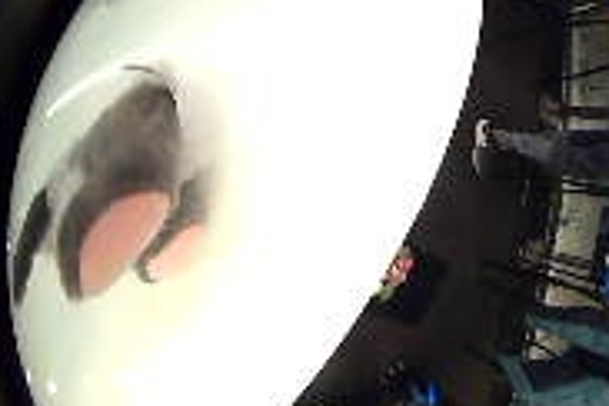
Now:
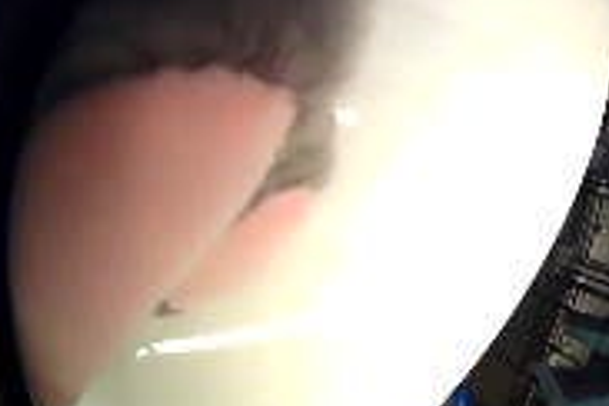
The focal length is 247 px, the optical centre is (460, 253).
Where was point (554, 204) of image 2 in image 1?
[395, 203]
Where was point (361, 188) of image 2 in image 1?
[236, 210]
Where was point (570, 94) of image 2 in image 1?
[401, 115]
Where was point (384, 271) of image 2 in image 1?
[255, 256]
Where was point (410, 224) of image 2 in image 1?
[267, 227]
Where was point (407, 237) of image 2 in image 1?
[266, 235]
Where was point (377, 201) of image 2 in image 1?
[246, 216]
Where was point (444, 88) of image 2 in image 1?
[277, 145]
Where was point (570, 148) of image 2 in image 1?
[407, 157]
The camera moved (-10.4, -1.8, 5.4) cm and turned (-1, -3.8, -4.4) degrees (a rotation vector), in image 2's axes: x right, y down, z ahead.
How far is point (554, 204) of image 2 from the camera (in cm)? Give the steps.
Same point in image 1: (395, 203)
Lens distortion: small
Without the rotation = (395, 203) rotated by (1, 3.8, 4.4) degrees = (416, 195)
Disparity in x = 416 - 554 = -138 px
Pixels from centre = 416 - 460 = -44 px
Depth = (focal length * move right - pixels from centre * move ahead) / disparity = (247 * (-10.4) - (-44) * 5.4) / (-138) = (-2568.8 - (-237.6)) / (-138) = -2331.2 / (-138) = 16.9 cm
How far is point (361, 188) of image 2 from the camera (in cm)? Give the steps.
Same point in image 1: (236, 210)
Lens distortion: too large to triangulate
Estimated depth ~ 8.3 cm
